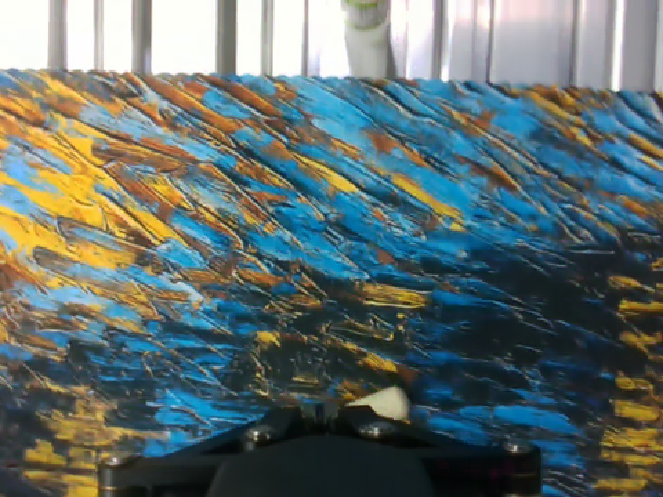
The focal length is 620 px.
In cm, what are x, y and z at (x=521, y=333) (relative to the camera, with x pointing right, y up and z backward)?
(9.0, -4.0, -29.6)

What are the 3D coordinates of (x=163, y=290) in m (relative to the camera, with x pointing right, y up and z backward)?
(-0.080, -0.020, -0.298)

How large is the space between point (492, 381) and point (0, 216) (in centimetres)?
24.6

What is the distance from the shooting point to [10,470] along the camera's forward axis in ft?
1.000

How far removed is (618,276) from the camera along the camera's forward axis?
11.53 inches

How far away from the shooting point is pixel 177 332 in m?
0.300

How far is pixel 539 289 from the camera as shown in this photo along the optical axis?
0.294 meters

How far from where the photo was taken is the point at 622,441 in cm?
29.8

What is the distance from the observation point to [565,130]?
28.9 cm

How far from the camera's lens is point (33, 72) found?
0.292m

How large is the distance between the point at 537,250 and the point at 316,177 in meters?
0.109

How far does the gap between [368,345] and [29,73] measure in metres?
0.204

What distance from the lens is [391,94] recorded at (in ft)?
0.945

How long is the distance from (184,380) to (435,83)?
183mm

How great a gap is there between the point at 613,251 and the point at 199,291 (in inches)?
7.70

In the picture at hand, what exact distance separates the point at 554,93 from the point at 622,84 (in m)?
0.032

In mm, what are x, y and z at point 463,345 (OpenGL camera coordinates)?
(63, -46, -297)

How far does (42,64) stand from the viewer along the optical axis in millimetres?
293
